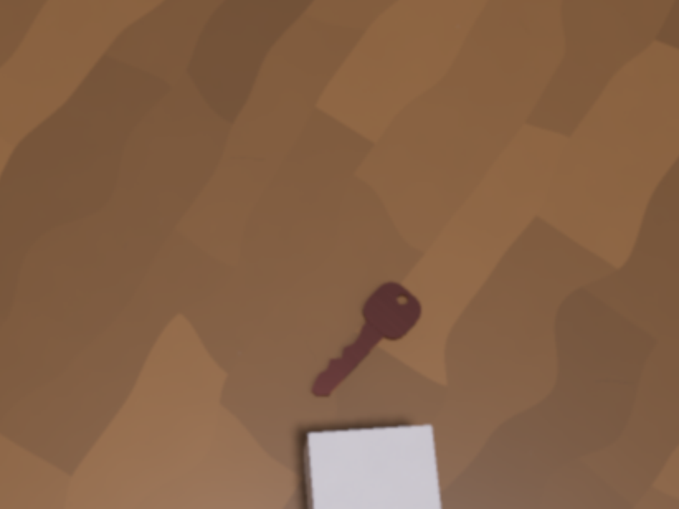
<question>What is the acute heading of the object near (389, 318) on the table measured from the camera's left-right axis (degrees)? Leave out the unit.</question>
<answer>48</answer>
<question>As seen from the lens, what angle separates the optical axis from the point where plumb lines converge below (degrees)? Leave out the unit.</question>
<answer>18</answer>
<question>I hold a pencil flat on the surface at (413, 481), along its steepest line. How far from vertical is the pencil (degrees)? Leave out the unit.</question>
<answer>90</answer>
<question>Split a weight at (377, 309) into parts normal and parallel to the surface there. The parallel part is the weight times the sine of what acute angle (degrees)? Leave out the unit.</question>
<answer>0</answer>
